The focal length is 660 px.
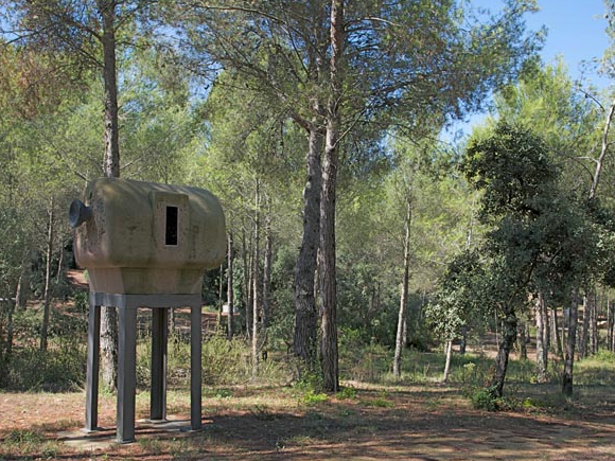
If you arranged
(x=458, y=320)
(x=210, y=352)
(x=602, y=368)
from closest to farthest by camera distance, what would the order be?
(x=458, y=320) < (x=210, y=352) < (x=602, y=368)

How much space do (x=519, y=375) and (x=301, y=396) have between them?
1051 cm

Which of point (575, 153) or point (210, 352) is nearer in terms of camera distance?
point (210, 352)

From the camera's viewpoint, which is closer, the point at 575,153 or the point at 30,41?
the point at 30,41

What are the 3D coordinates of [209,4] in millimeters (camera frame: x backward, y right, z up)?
(-10390, -1520, 3517)

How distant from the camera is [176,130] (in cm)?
1966

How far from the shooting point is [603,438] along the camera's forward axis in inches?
325

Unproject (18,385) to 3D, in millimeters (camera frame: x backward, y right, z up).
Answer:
(-12028, -5184, -2787)

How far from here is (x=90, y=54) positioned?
1143cm

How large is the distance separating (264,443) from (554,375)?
11.5 m

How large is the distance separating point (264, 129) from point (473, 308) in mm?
6986

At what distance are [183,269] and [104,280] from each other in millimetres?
868

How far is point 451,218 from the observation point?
1958cm

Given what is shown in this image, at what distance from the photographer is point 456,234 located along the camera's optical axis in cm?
1919

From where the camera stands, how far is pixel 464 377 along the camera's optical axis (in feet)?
53.0

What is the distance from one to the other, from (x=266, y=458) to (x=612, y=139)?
12.2 meters

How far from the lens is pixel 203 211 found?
750cm

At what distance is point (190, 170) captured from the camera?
848 inches

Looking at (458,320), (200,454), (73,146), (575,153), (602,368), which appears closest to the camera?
(200,454)

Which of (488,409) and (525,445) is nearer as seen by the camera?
(525,445)

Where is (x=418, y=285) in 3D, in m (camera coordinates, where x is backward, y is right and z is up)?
(-25.01, 4.27, -2.12)

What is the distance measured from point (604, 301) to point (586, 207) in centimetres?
3564

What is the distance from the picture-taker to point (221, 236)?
7.64 meters
